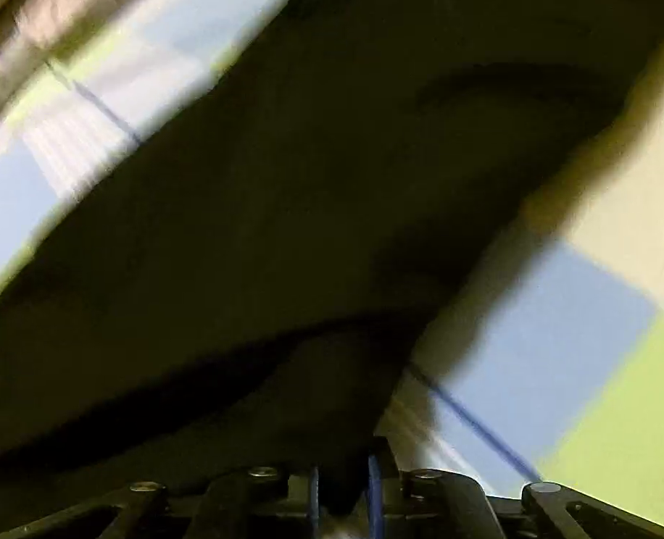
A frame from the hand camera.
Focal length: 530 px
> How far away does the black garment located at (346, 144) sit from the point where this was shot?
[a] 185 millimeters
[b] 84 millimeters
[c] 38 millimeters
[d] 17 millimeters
a
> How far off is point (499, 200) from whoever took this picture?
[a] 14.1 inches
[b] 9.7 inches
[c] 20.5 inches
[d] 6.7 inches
d
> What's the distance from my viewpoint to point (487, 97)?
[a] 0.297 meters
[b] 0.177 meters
b
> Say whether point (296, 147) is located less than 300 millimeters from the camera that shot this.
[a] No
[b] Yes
b
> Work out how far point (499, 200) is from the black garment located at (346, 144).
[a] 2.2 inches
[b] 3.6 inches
a
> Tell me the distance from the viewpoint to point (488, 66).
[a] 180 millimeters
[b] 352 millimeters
a
